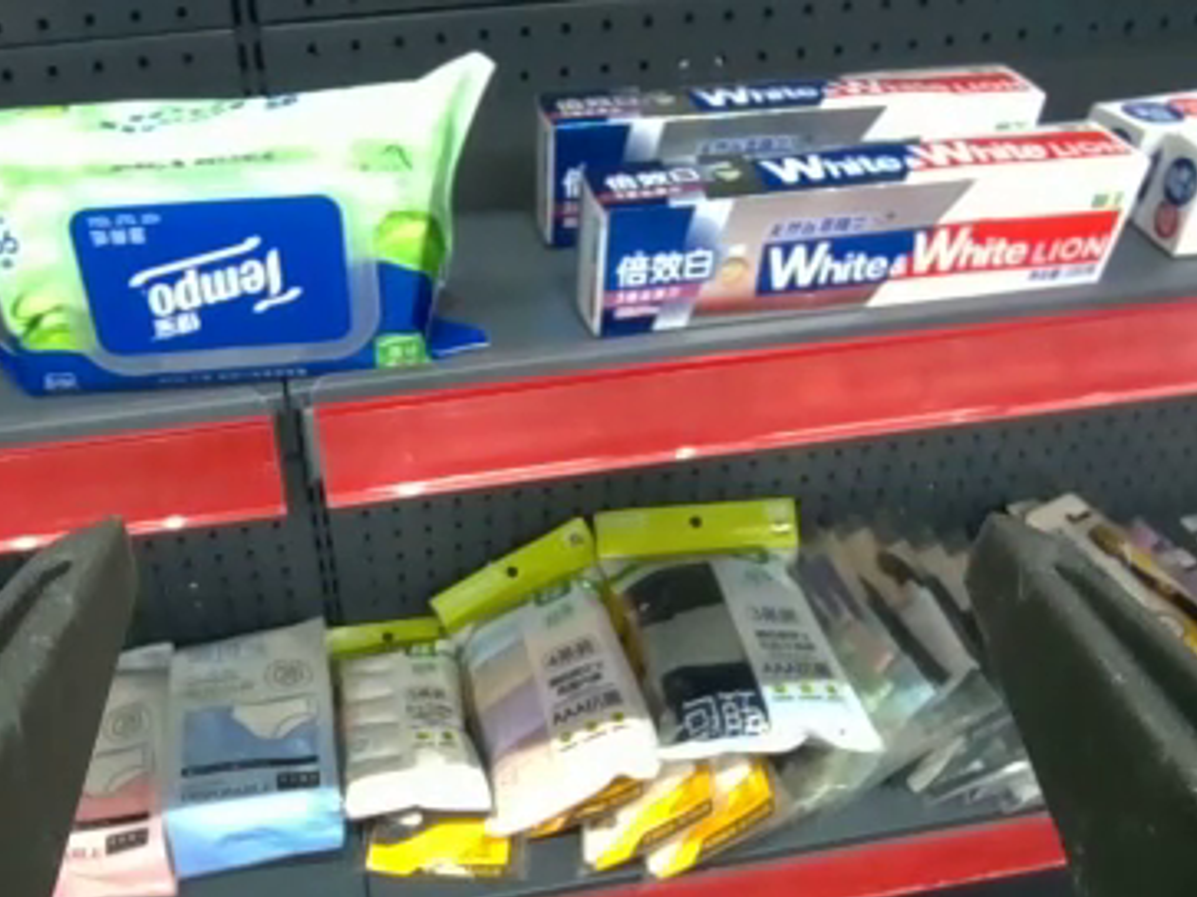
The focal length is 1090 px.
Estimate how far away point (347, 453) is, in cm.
43.0
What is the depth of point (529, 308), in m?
0.469
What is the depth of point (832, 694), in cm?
71.6
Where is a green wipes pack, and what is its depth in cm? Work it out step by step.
Location: (212, 235)
Opposite edges: (197, 105), (208, 381)
Apparent span = sqrt((208 - 197)^2 + (381 - 105)^2) = 276 px
True span: about 10.0 cm
Depth = focal length * true span / apparent span = 1090 * 10.0 / 276 = 39.5 cm
